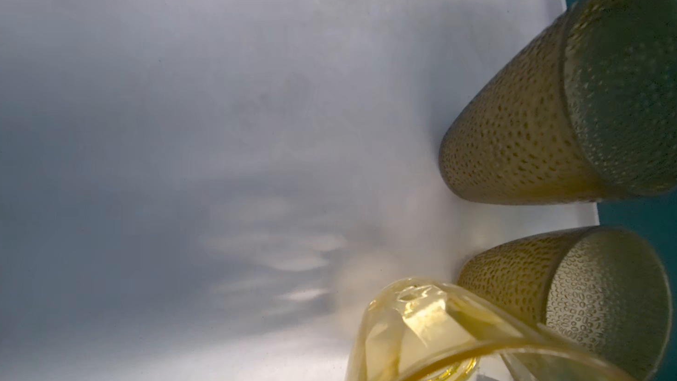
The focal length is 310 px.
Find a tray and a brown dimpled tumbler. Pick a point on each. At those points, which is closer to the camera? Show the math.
Tray: pixel (174, 118), depth ≈ 16.5 cm
Brown dimpled tumbler: pixel (633, 128), depth ≈ 12.2 cm
Compare the depths: 12.2 < 16.5
Closer to the camera: brown dimpled tumbler
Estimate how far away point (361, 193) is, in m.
0.189
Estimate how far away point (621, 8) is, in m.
0.114
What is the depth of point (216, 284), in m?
0.171
